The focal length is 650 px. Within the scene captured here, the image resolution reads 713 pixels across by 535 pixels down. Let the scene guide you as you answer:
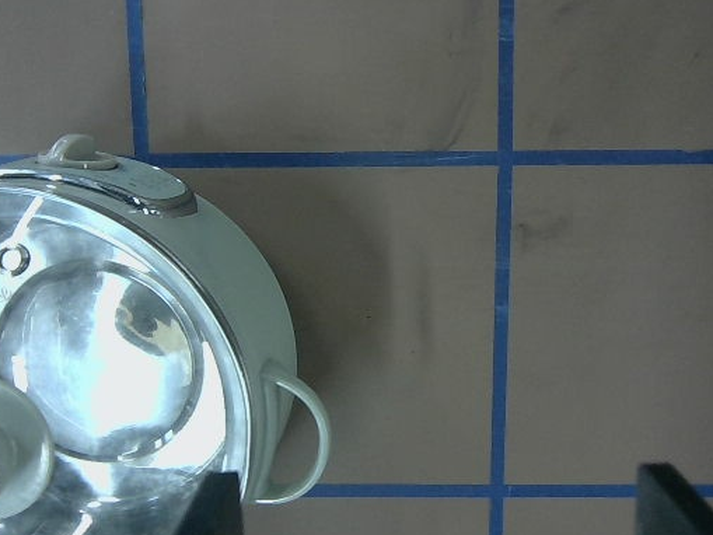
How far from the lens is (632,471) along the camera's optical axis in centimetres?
45.8

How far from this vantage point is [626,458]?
45.7cm

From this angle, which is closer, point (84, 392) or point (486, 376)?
point (84, 392)

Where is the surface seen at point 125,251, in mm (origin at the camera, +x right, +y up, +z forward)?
(-113, 8, 324)

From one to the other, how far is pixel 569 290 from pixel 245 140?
0.24m

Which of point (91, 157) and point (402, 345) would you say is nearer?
point (91, 157)

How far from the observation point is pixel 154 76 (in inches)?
16.88

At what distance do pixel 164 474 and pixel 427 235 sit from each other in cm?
21.6

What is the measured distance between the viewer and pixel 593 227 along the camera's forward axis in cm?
42.8

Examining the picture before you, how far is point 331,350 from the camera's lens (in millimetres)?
457

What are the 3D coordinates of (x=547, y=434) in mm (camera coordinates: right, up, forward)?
(135, -119, 458)

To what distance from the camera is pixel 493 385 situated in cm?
45.4

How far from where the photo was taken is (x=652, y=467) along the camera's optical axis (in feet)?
0.46

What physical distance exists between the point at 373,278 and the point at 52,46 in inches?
10.27

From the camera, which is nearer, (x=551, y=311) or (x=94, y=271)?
(x=94, y=271)

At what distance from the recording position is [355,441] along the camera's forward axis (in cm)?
46.9

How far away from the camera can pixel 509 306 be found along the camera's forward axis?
1.450ft

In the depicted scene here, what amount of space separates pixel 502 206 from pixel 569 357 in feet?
0.38

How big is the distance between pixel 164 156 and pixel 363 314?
172mm

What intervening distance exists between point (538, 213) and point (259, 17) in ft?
0.74

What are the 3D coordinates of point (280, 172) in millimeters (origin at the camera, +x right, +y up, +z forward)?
(-51, 64, 435)
